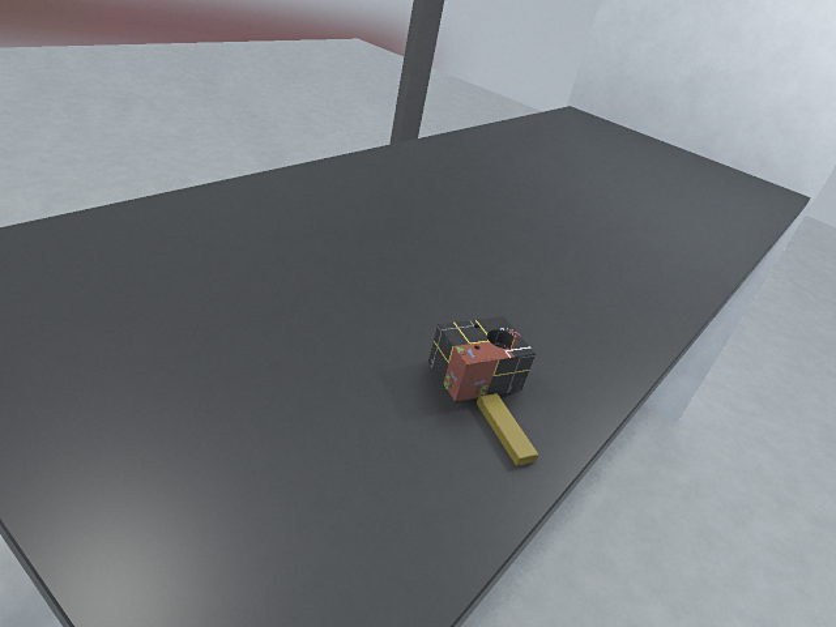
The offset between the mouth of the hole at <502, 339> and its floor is 19 millimetres.
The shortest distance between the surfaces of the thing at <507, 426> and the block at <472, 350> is 7 millimetres.
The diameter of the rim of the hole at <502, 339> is 37 millimetres.
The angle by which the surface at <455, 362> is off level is 89 degrees.
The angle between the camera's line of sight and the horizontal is 34 degrees.
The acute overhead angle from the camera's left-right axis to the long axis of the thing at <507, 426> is 68 degrees.
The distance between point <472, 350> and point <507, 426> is 91 millimetres.
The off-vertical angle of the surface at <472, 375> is 0 degrees.
